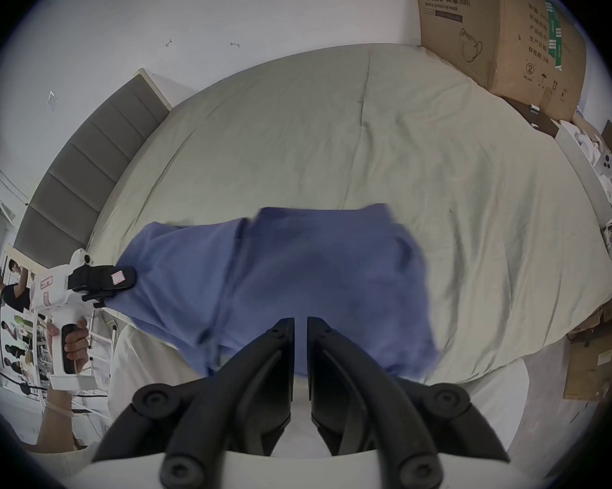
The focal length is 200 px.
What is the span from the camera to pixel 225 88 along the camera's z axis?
629 mm

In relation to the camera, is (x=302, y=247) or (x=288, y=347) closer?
(x=288, y=347)

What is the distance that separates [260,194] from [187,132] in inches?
18.85

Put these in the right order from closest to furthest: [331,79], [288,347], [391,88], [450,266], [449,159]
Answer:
[288,347] → [450,266] → [449,159] → [391,88] → [331,79]

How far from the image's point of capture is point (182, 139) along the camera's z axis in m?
0.479

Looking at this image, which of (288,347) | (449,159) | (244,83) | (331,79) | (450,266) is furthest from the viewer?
(244,83)

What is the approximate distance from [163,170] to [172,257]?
1.167 ft

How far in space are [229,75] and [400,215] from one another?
3.829 feet

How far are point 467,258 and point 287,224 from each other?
20.9cm

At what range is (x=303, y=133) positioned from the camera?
316 mm

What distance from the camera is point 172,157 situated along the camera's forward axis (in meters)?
0.440

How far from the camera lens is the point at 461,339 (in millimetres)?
142

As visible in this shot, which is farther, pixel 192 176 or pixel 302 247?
pixel 192 176

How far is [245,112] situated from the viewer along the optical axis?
42.5 centimetres

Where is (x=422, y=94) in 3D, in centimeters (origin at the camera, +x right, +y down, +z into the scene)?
(26.2, -32.6, 30.3)

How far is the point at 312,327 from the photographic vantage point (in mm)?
93

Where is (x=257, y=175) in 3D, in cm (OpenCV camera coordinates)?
(-7.7, -11.0, 29.7)

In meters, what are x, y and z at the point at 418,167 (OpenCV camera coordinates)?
(0.155, -0.104, 0.231)

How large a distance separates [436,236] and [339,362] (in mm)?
188

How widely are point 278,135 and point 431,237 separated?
309mm

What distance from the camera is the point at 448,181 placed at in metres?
0.212

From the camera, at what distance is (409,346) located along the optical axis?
0.142m

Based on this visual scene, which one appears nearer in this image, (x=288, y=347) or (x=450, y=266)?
(x=288, y=347)
